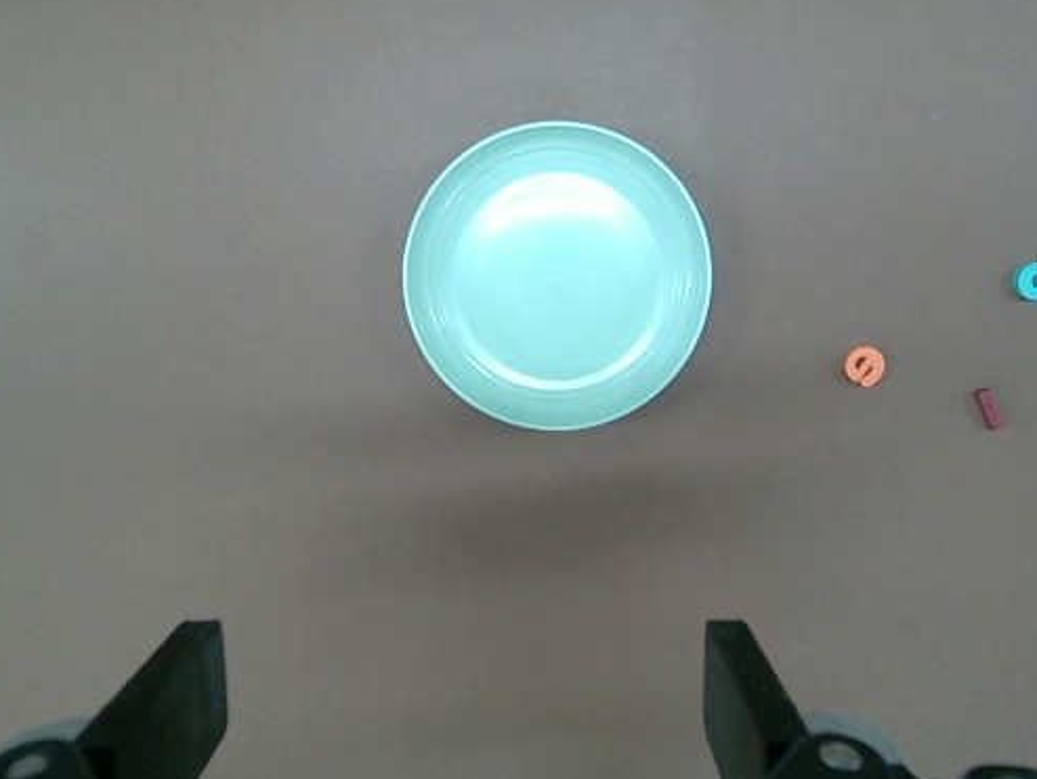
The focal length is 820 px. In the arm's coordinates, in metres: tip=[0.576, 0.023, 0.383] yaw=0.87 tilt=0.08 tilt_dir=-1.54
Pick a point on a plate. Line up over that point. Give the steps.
Plate: pixel (557, 269)
Spot straight below the gripper: (537, 342)
Error right in the picture ≈ 0.015 m
Error up in the picture ≈ 0.048 m
Picture right, in the arm's axes = (cos(yaw), sin(yaw)) = (cos(0.87), sin(0.87)) = (0.645, 0.764)
Picture up, in the arm's axes = (-sin(yaw), cos(yaw)) = (-0.764, 0.645)
Move = error right · picture right + error up · picture up = 0.015 · (0.645, 0.764) + 0.048 · (-0.764, 0.645) = (-0.027, 0.042) m
Goal = tip + move = (0.576, 0.023) + (-0.027, 0.042) = (0.549, 0.065) m
Distance to move = √((-0.027)² + 0.042²) = 0.050 m
Already lined up (within 0.02 m)? 0.050 ≥ 0.02, so no
